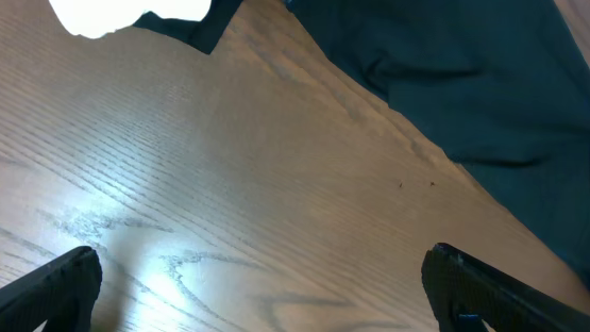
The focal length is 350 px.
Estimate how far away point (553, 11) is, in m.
0.351
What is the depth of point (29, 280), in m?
0.071
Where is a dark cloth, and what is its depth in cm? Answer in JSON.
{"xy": [436, 22], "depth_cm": 34.0}
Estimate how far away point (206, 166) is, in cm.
33.7
